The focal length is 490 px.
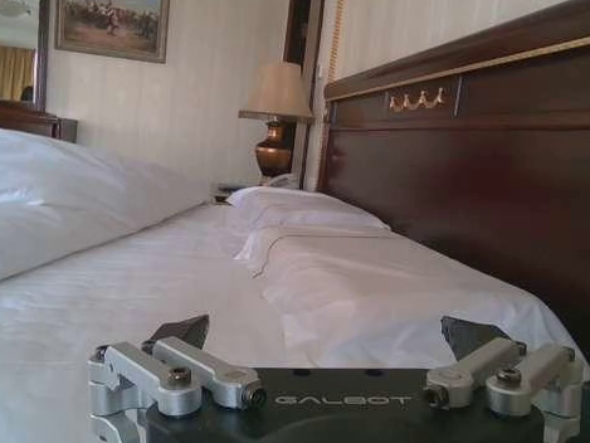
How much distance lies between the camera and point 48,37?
362.5 centimetres

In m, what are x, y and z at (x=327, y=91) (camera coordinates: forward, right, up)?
(2.328, 0.156, 0.619)

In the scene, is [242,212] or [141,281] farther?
[242,212]

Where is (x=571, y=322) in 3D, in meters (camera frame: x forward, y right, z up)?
(0.840, 0.477, -0.175)

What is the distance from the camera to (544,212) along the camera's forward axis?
0.920 metres

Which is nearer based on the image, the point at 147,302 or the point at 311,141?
the point at 147,302

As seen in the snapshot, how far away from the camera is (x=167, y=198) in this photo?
1.616 meters

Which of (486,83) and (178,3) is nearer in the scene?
(486,83)

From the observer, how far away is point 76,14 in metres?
3.647

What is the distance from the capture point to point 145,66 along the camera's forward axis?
382.2 cm

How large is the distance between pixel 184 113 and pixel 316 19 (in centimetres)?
147.3

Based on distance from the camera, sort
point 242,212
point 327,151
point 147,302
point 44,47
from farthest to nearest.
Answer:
point 44,47
point 327,151
point 242,212
point 147,302

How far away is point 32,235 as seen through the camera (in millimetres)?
985

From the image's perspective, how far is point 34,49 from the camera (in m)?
3.606

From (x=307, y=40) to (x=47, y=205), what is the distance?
2364 mm

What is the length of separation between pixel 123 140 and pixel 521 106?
343.3cm

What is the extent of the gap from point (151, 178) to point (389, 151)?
30.60 inches

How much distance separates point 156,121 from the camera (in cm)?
390.9

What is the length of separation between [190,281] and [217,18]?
332.7cm

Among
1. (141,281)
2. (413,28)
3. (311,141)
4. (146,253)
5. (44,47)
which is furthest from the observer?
(44,47)

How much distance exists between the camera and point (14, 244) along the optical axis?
3.073 ft

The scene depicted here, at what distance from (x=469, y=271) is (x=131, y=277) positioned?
68.2 cm

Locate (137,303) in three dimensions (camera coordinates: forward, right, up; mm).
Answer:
(885, -280, -147)
